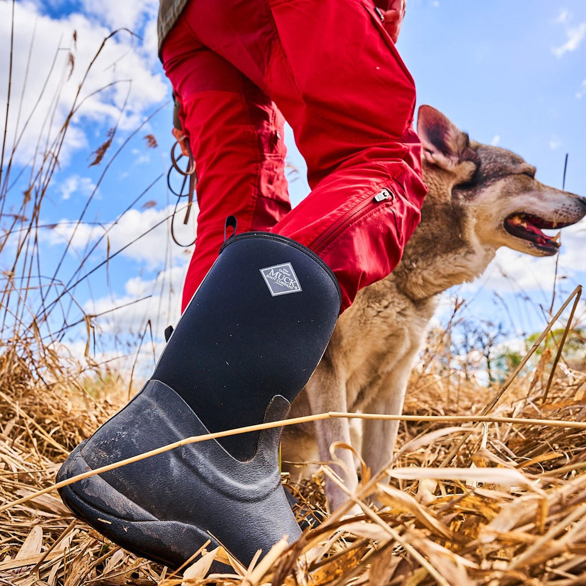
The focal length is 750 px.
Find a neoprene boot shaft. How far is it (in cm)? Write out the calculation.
Position in the image: (214, 392)
Edges: (139, 553), (300, 246)
Span in the image = sqrt((300 - 139)^2 + (553 - 246)^2) = 347 px
Physical span: about 37.0 cm
Distance from the camera = focal length * physical span / span in the image = 750 * 37.0 / 347 = 80.0 cm
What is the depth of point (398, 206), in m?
0.893
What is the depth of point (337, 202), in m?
0.853
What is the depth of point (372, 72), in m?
0.896
